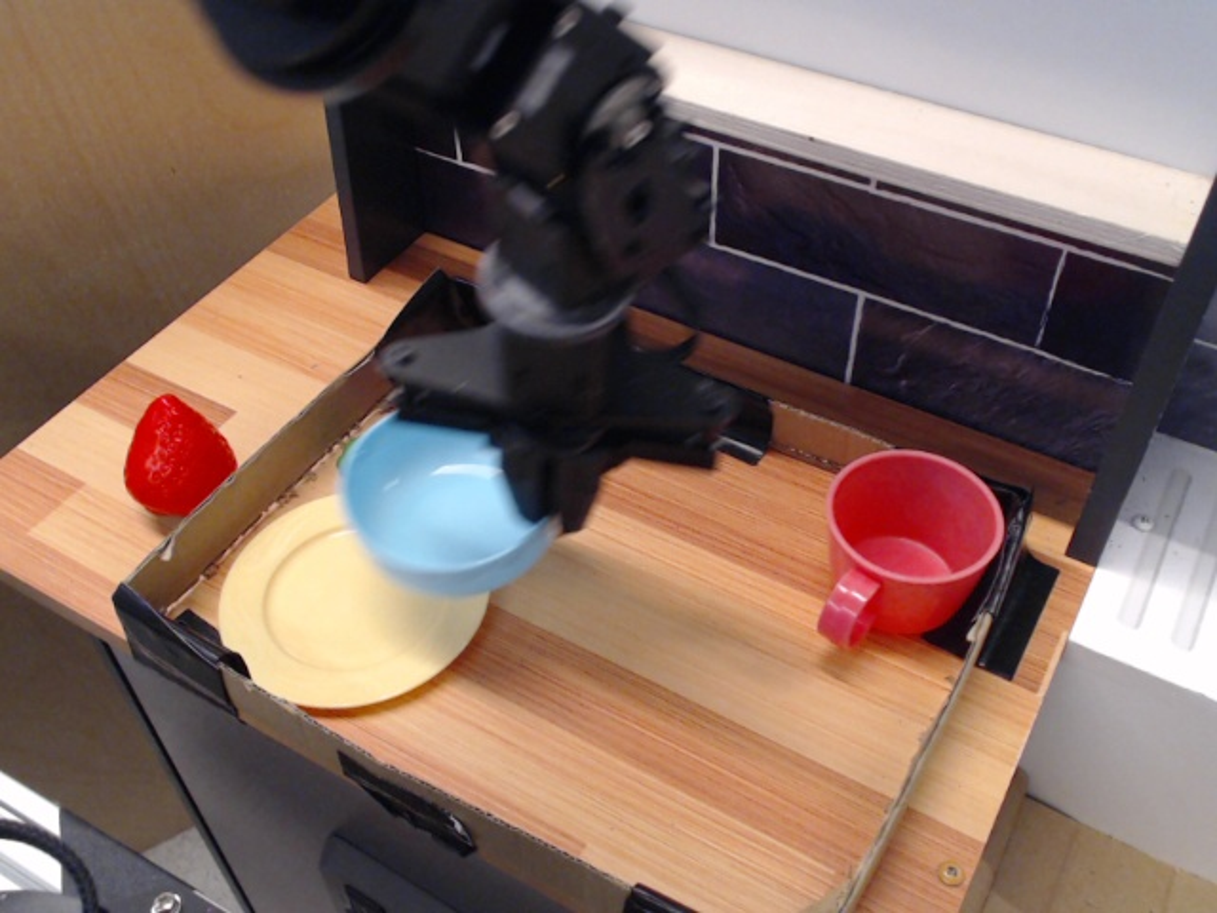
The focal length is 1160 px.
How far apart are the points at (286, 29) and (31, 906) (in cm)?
19.8
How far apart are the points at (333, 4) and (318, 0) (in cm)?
0.3
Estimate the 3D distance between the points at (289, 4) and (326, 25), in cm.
0.8
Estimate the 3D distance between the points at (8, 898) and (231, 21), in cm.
19.6
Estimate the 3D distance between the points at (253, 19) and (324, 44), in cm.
1.5
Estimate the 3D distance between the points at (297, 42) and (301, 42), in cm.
0.1
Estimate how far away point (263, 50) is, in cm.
17.7
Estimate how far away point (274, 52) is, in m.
0.176
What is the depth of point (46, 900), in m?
0.255
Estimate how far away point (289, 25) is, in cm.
17.5
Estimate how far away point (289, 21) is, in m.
0.175
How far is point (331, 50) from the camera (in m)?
0.173
